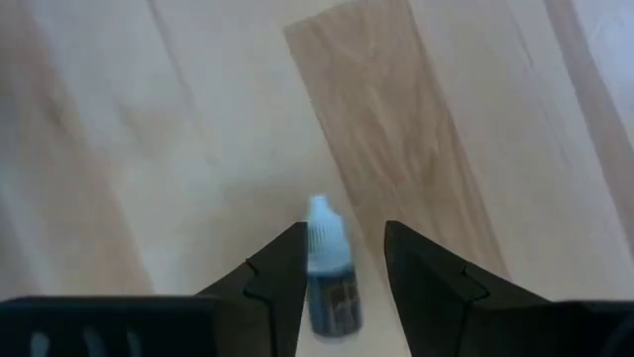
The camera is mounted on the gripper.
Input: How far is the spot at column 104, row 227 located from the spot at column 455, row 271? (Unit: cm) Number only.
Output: 13.3
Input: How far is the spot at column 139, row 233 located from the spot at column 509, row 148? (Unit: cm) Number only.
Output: 14.8
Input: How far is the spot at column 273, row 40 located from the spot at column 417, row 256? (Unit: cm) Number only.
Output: 9.3
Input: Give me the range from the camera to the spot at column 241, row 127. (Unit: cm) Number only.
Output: 12.4
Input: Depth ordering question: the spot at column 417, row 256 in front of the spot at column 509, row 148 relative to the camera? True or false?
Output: True
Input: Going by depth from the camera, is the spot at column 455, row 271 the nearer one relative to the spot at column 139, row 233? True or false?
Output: True
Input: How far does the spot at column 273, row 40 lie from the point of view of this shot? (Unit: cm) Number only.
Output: 12.0
